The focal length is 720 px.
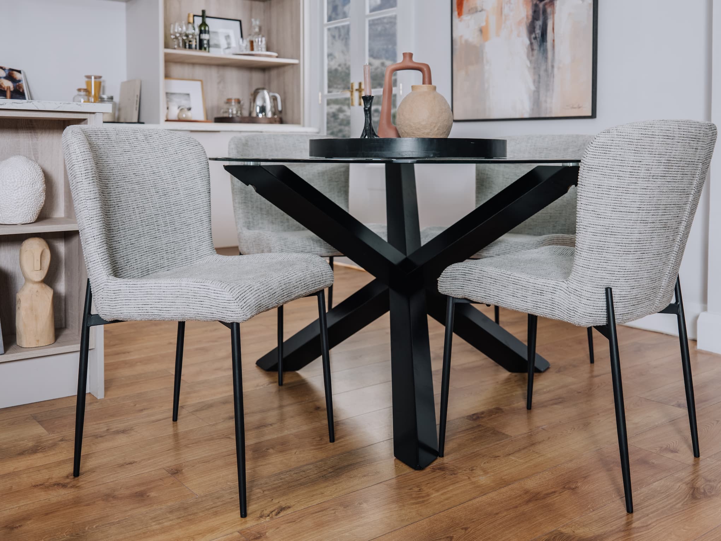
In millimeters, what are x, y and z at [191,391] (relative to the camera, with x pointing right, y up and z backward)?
(-544, -389, -2308)

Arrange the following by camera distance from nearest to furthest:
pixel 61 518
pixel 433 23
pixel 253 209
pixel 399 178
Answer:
pixel 61 518, pixel 399 178, pixel 253 209, pixel 433 23

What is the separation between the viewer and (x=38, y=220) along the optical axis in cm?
228

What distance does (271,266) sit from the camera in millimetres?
1833

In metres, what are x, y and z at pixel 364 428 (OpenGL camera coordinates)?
(0.01, -0.44, -2.00)

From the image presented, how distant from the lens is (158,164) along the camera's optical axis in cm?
191

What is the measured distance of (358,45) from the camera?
459 centimetres

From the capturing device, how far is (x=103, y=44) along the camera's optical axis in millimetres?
4485

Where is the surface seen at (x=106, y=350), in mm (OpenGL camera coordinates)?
(-986, -312, -2791)

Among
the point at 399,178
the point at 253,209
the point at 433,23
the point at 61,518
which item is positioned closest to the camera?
the point at 61,518

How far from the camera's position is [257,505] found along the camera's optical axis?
1.56 meters

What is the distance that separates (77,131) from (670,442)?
5.52 feet

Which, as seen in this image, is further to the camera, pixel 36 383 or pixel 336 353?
pixel 336 353

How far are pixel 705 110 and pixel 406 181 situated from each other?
1.46m

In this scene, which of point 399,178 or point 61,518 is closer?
point 61,518

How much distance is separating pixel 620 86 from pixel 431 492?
2277 millimetres

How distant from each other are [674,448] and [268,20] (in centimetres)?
422

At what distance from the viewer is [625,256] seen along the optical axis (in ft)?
4.87

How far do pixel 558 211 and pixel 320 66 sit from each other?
8.81ft

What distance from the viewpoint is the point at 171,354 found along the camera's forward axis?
2732 mm

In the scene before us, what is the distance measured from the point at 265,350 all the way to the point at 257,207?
0.56 meters

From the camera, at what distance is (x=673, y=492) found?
161cm

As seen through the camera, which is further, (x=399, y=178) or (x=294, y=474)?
(x=399, y=178)
